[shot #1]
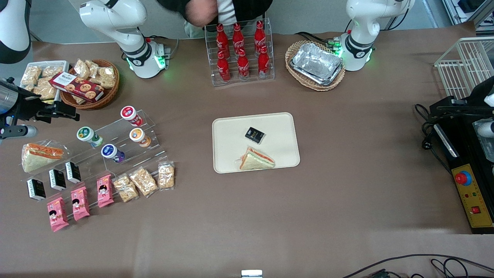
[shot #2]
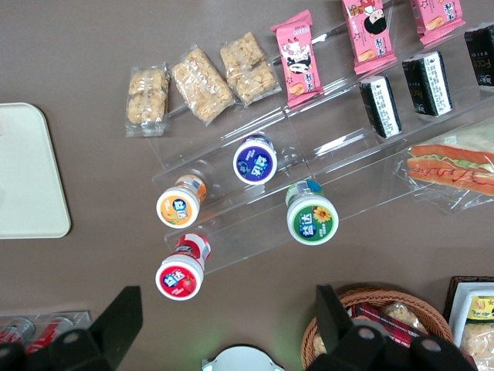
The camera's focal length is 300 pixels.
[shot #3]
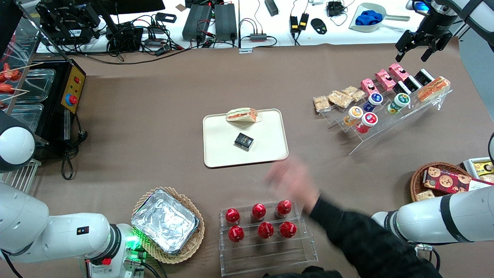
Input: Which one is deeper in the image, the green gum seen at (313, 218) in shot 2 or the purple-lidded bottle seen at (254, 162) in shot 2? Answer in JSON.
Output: {"answer": "purple-lidded bottle"}
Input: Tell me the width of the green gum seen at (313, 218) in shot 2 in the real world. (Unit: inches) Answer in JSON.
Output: {"answer_in": 2.1}
